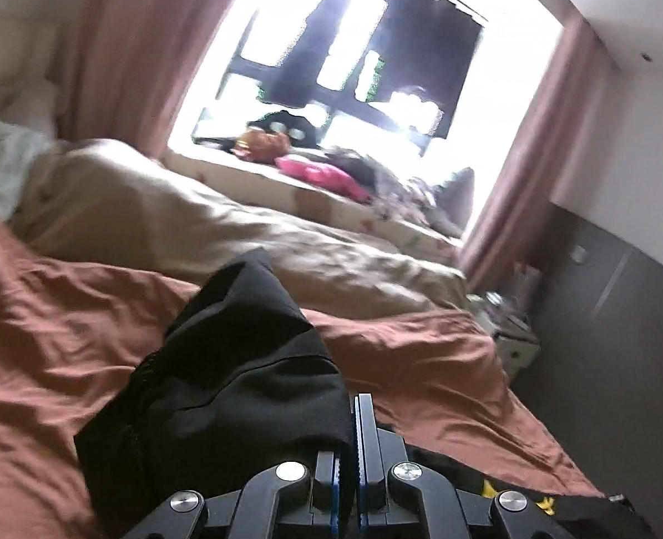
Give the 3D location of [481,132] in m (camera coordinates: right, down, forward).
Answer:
(0.920, -0.882, 1.869)

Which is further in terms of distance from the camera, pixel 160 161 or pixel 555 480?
pixel 160 161

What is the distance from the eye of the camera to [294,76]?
1.644 meters

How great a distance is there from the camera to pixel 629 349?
3.640 feet

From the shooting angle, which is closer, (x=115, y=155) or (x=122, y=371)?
(x=122, y=371)

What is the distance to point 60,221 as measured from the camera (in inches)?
23.81

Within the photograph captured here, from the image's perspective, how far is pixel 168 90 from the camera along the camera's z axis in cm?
102.8

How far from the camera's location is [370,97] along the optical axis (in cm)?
175.2

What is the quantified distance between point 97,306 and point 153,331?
129 millimetres

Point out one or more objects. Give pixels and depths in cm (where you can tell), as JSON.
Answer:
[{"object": "beige duvet", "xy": [231, 229], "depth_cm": 90.5}, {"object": "window ledge", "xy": [314, 204]}]

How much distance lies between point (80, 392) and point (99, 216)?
0.436 m

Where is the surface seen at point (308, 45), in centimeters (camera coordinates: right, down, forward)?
(-13.5, -122.4, 156.0)

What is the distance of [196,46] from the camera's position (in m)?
0.995

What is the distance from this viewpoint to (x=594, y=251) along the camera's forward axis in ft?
4.705

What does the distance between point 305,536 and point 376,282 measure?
3.122ft

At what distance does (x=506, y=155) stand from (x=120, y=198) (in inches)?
66.45

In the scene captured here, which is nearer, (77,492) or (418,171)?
(77,492)

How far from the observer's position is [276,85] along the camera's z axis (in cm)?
165.8
